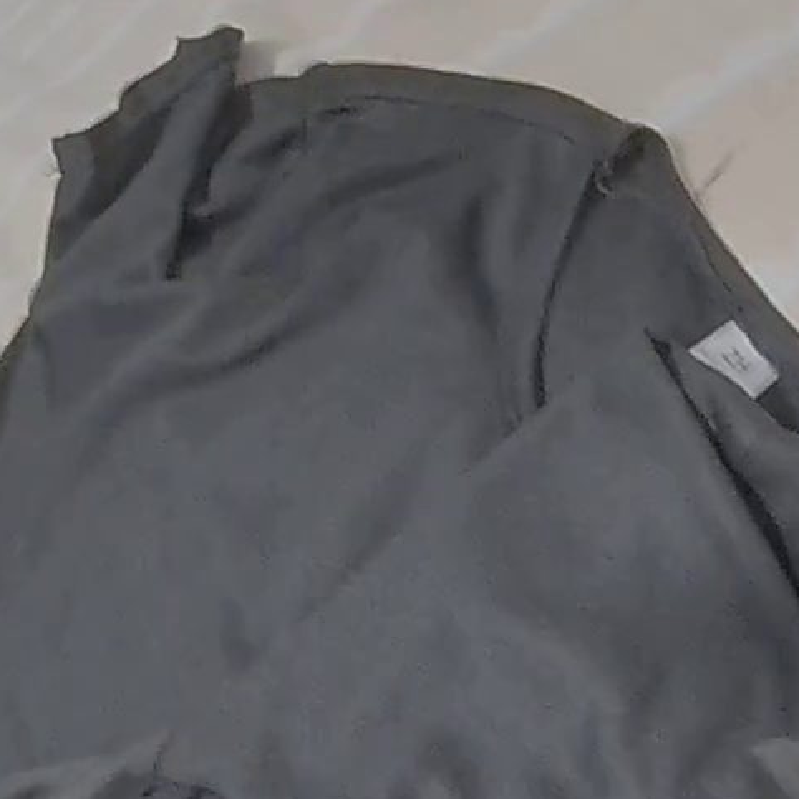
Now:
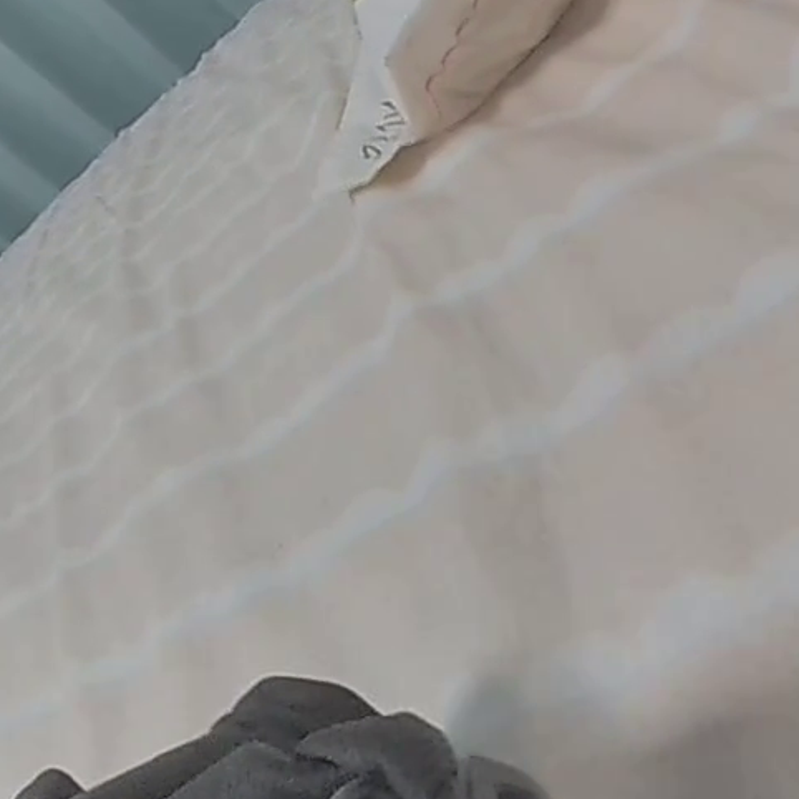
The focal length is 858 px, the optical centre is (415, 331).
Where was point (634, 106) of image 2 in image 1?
out of view
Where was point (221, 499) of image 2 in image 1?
[56, 100]
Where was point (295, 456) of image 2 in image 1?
[112, 55]
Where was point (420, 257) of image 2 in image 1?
out of view
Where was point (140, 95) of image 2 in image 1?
out of view
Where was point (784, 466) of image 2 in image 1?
out of view
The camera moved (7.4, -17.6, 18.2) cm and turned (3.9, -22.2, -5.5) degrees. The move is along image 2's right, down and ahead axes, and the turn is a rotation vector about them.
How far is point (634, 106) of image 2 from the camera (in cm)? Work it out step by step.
Same point in image 1: out of view, so can't triangulate
Estimated depth ≈ 30.3 cm
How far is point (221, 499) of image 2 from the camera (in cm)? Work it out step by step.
Same point in image 1: (56, 100)
Lens distortion: too large to triangulate
Estimated depth ≈ 33.4 cm
